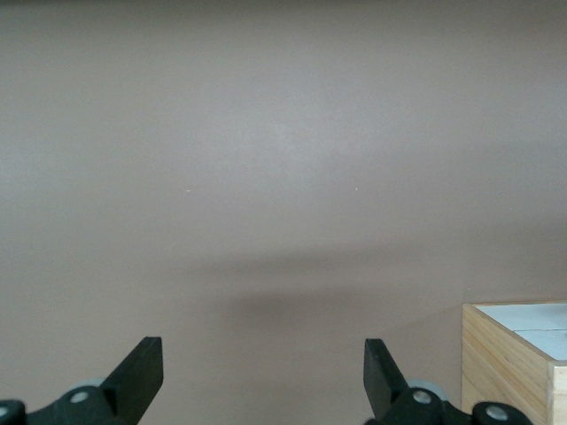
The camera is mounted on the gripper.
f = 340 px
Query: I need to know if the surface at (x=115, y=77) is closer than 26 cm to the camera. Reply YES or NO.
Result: NO
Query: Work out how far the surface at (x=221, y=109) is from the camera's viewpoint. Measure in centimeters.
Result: 55.3 cm
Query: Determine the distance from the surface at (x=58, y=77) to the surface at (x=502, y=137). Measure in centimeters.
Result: 72.6 cm
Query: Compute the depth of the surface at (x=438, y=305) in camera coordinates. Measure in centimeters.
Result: 58.2 cm
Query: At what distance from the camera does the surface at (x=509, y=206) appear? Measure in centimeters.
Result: 56.4 cm
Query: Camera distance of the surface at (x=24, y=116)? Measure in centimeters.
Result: 55.8 cm
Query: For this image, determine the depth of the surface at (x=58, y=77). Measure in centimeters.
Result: 55.1 cm
